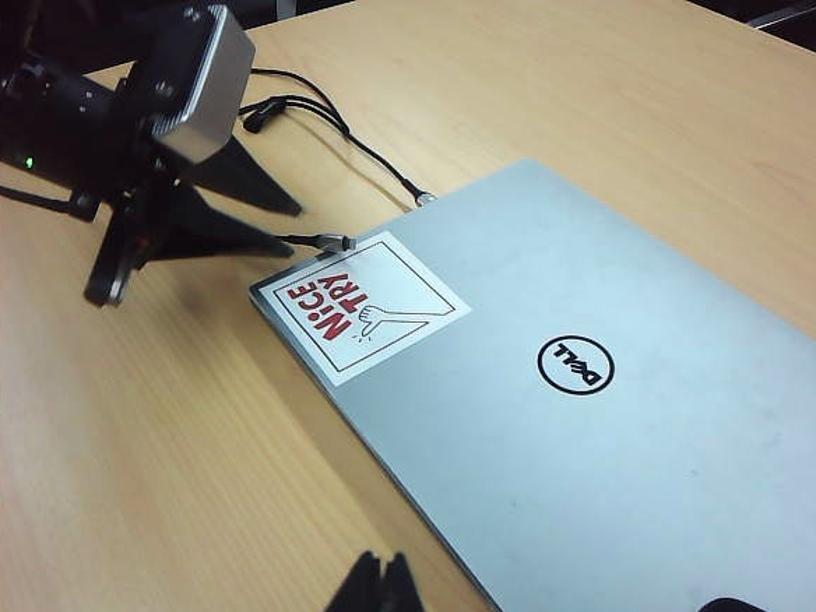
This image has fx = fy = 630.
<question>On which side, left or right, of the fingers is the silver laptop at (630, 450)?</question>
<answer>Right</answer>
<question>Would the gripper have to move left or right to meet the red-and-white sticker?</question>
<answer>Left</answer>
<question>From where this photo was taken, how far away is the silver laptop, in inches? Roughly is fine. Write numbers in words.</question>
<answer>Twelve inches</answer>
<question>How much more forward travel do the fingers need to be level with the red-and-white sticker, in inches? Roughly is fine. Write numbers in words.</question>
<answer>Ten inches</answer>
